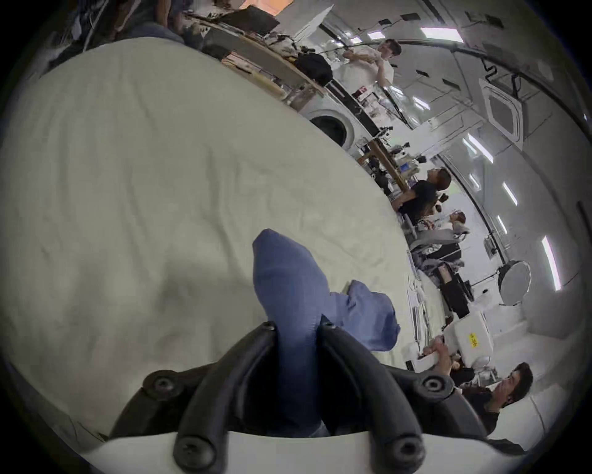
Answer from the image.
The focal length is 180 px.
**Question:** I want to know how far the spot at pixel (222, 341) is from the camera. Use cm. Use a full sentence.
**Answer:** From where the picture was taken, the spot at pixel (222, 341) is about 15.5 cm away.

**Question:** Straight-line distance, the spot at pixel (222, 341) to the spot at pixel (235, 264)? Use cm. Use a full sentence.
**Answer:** The 3D distance between the spot at pixel (222, 341) and the spot at pixel (235, 264) comes to 9.3 cm.

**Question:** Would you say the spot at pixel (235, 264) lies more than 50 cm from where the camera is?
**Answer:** no

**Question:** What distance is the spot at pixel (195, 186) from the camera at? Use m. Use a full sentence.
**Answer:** The estimated depth of the spot at pixel (195, 186) from the camera is 0.209 m.

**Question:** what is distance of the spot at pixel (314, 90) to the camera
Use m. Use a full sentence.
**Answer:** Seen from the camera, the spot at pixel (314, 90) lies at a depth of 0.899 m.

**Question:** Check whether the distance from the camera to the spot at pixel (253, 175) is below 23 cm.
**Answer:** no

